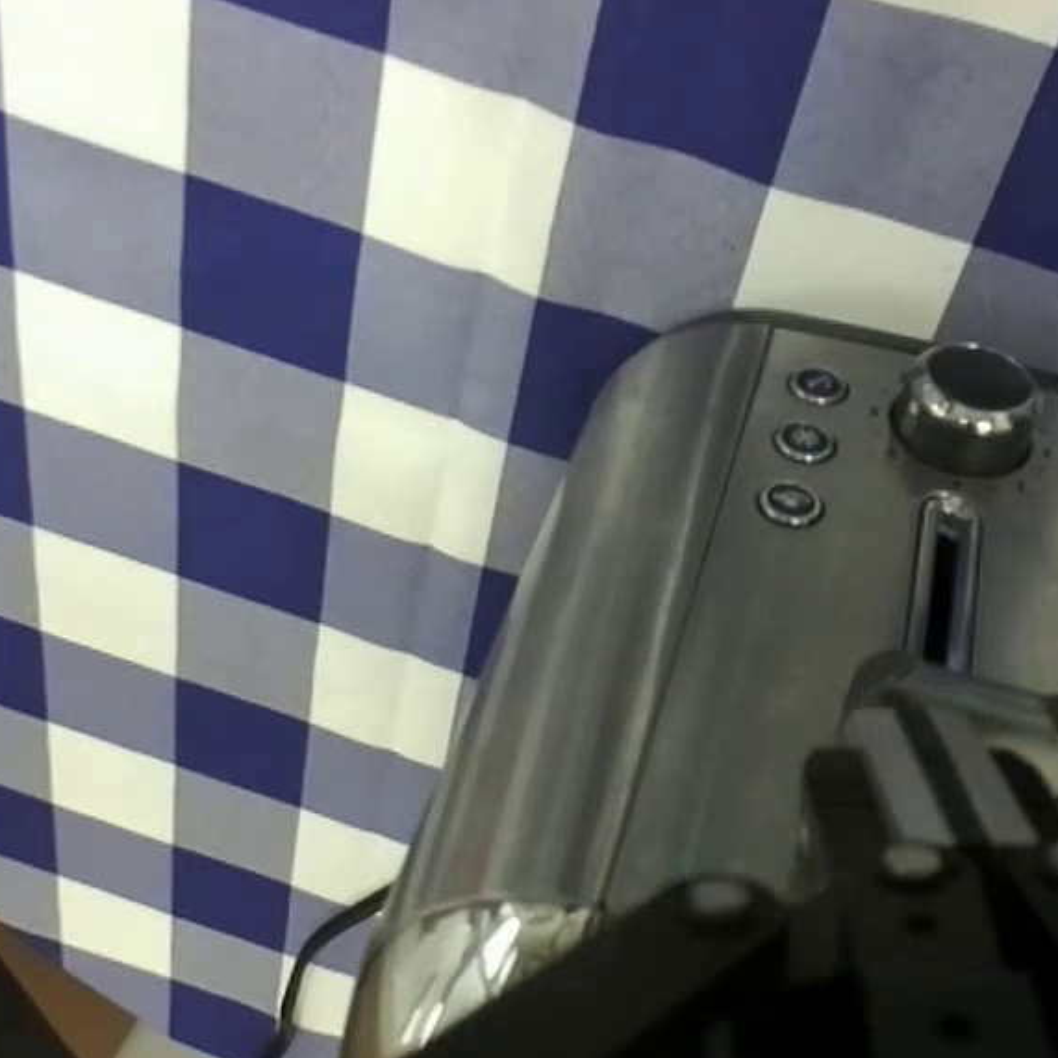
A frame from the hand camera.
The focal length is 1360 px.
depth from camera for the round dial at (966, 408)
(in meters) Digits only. 0.243
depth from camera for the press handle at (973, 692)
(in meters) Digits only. 0.177
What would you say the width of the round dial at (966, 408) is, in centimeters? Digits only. 2.5
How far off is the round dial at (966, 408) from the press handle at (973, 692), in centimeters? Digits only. 8.4
